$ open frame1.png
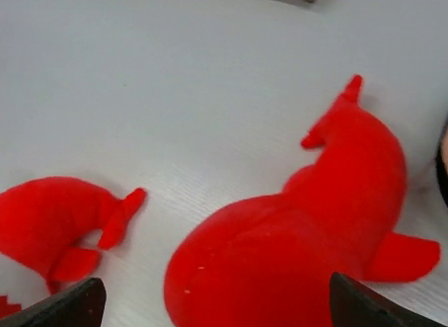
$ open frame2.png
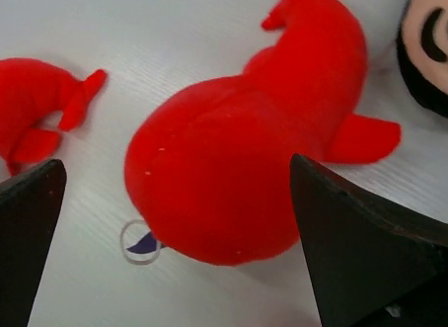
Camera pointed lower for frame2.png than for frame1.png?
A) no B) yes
B

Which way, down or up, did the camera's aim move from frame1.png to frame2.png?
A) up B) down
B

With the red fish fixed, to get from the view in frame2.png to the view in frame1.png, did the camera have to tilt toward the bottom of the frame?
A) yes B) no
B

